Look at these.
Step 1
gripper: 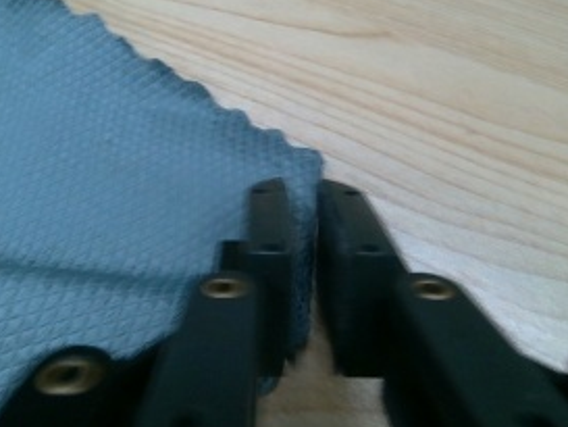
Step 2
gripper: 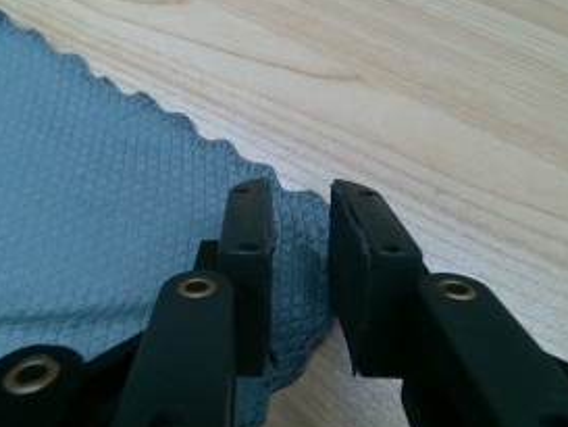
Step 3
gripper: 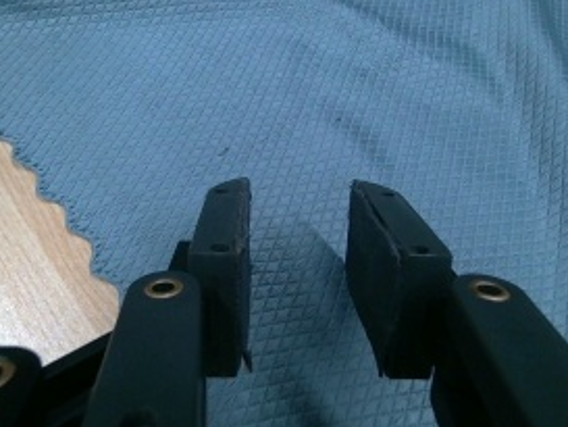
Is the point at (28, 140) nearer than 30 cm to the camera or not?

Yes

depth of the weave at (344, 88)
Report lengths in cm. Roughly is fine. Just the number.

14

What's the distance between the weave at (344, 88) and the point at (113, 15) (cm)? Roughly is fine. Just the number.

8

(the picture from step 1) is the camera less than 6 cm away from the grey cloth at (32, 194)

No

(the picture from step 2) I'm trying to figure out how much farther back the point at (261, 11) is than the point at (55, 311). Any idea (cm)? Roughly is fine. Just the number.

6

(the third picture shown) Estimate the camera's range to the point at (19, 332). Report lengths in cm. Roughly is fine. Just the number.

10

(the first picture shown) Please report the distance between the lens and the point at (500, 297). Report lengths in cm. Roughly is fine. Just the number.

11

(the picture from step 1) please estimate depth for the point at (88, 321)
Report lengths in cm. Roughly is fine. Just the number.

9

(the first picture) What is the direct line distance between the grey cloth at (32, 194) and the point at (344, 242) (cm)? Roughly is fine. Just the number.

7

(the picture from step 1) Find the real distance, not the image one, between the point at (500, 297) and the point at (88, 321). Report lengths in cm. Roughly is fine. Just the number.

9

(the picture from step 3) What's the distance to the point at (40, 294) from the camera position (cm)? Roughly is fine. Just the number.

10

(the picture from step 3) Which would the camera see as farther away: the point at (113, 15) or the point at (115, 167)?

point at (113, 15)

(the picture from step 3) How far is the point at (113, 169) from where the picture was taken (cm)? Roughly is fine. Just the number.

12

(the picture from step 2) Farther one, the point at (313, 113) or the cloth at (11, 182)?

point at (313, 113)

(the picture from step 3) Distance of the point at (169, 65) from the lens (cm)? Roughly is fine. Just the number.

14

